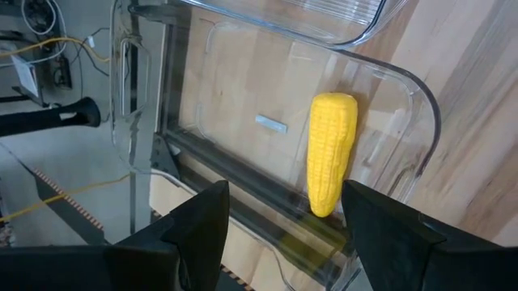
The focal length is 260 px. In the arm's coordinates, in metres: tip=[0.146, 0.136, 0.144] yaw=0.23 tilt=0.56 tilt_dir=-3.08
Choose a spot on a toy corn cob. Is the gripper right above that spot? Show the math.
Toy corn cob: at (331, 151)
Where the gripper would land: (364, 129)
Error right in the picture ≈ -0.021 m
Error up in the picture ≈ -0.017 m
Picture right, in the arm's axes = (cos(yaw), sin(yaw)) = (cos(0.23), sin(0.23)) = (0.974, 0.228)
Picture up, in the arm's axes = (-sin(yaw), cos(yaw)) = (-0.228, 0.974)
Move = error right · picture right + error up · picture up = -0.021 · (0.974, 0.228) + (-0.017) · (-0.228, 0.974) = (-0.017, -0.021) m
Goal = tip + move = (0.146, 0.136) + (-0.017, -0.021) = (0.129, 0.115) m
Distance to move = √((-0.017)² + (-0.021)²) = 0.027 m
Lined up (within 0.02 m)? 0.027 ≥ 0.02, so no
